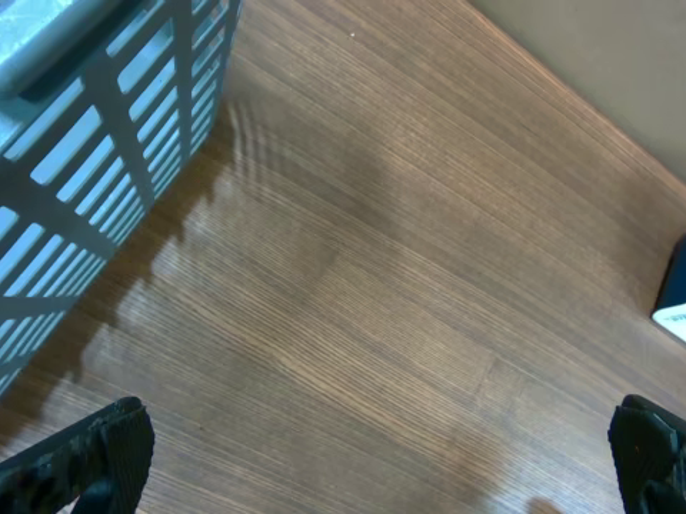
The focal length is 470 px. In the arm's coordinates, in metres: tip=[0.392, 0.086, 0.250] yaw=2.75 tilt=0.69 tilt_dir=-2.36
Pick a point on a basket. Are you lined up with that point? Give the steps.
Basket: at (70, 172)
Where the gripper would land, going straight down: (271, 361)
Offset right in the picture ~ -0.085 m
Offset up in the picture ~ 0.070 m
Picture right, in the arm's axes = (cos(yaw), sin(yaw)) = (cos(2.75), sin(2.75)) = (-0.924, 0.382)
Picture up, in the arm's axes = (-sin(yaw), cos(yaw)) = (-0.382, -0.924)
Move = offset right * picture right + offset up * picture up = -0.085 * (-0.924, 0.382) + 0.070 * (-0.382, -0.924) = (0.052, -0.097) m
New position = tip + move = (0.392, 0.086) + (0.052, -0.097) = (0.444, -0.011) m
Distance to move = sqrt(0.052**2 + (-0.097)**2) = 0.110 m
Lined up (within 0.02 m)? 0.110 >= 0.02, so no
